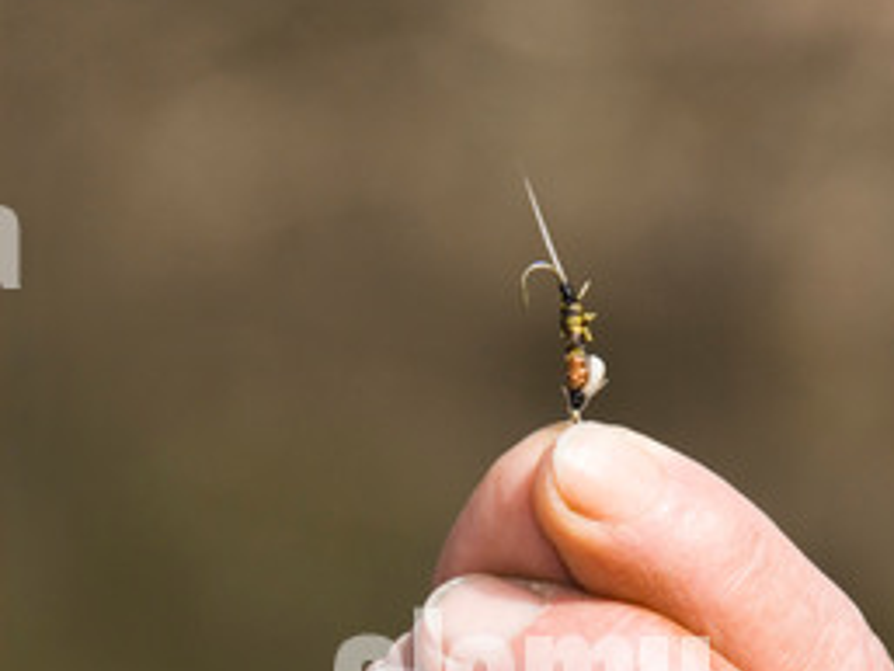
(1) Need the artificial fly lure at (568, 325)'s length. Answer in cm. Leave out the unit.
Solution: 2.7
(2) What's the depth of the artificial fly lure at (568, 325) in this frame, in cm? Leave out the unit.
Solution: 34.5
